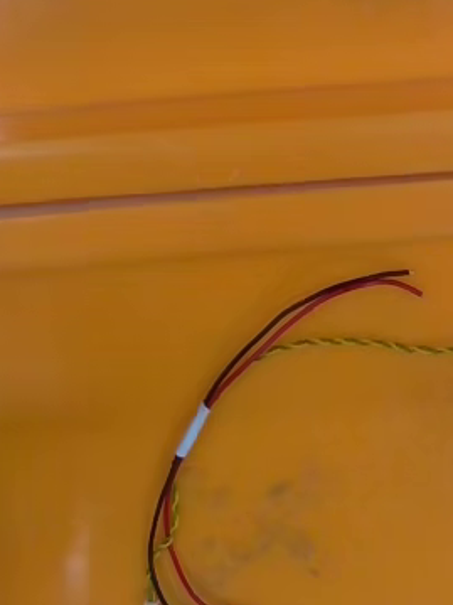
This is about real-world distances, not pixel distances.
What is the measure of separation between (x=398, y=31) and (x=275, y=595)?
0.227m

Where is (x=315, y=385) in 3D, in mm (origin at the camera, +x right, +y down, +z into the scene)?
(34, 31, 250)

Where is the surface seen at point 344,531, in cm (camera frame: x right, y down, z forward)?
(4.9, 9.4, 27.0)

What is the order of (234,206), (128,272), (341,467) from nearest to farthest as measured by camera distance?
(234,206)
(128,272)
(341,467)

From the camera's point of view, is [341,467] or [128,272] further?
[341,467]

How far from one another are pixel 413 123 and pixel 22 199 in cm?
9.7

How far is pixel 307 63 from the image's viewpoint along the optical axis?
0.696 ft

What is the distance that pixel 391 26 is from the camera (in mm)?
207

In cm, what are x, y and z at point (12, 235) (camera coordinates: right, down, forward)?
(-5.3, -1.7, 17.0)

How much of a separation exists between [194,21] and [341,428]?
154mm

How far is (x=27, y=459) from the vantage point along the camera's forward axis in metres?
0.265

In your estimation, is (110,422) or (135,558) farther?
(135,558)

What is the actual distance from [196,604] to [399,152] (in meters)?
0.215

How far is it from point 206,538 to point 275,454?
0.161 feet

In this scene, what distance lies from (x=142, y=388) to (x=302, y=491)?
7.7cm

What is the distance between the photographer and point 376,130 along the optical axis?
158 mm

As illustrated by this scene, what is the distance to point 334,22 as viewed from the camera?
0.208 meters

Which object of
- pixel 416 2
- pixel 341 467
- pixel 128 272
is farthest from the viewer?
pixel 341 467

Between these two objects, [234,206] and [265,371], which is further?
[265,371]

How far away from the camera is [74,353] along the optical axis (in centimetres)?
25.0

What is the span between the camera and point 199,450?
10.27 inches

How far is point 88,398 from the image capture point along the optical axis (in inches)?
10.06

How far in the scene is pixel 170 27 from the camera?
0.211m
